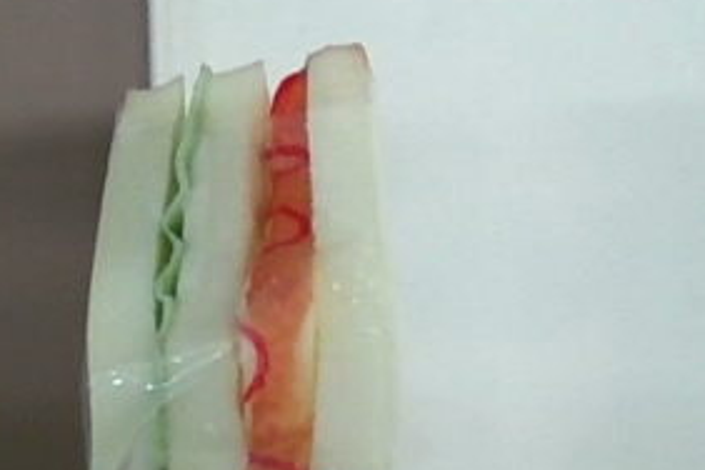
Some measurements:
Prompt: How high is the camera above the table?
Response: 33.2 centimetres

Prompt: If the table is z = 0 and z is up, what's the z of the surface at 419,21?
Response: 0.0 centimetres

